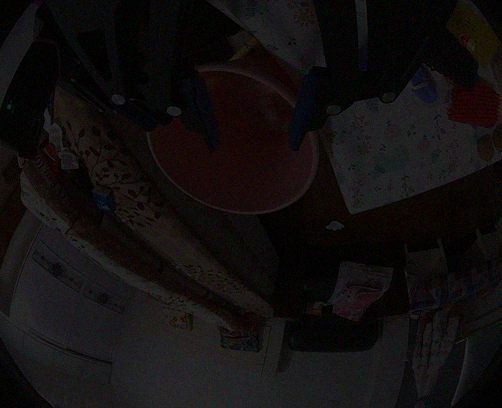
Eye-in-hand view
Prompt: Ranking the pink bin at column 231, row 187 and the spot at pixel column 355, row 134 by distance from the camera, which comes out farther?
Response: the pink bin at column 231, row 187

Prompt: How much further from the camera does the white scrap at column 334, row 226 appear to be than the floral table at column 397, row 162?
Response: around 92 cm

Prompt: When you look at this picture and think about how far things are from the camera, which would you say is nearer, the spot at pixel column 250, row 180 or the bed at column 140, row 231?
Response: the spot at pixel column 250, row 180

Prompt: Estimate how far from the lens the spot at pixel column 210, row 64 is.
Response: around 15 cm

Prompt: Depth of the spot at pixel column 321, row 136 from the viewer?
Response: around 22 cm

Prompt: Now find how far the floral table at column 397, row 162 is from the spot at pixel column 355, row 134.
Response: around 8 cm

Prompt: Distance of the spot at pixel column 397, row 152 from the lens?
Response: around 20 cm

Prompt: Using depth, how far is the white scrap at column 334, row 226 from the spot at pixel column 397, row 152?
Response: around 102 cm

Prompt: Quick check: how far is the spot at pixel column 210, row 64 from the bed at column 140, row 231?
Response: around 55 cm

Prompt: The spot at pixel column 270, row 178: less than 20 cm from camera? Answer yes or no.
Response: no

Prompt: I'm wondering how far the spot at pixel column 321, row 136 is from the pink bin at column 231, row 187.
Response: around 17 cm

